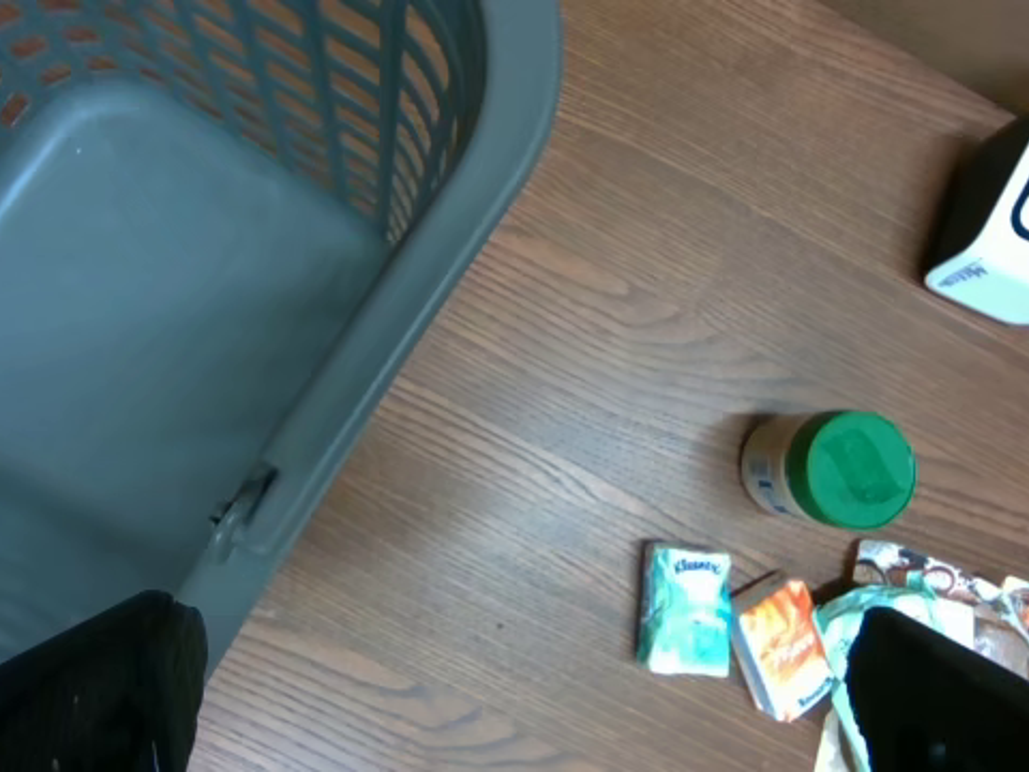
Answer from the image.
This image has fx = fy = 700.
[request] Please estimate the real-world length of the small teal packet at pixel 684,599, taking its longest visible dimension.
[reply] It measures roughly 2.9 in.
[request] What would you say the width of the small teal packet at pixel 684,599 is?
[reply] That'd be about 2.1 in.
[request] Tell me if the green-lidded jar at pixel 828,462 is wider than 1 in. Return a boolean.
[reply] True
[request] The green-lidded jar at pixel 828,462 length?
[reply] I'd say 3.9 in.
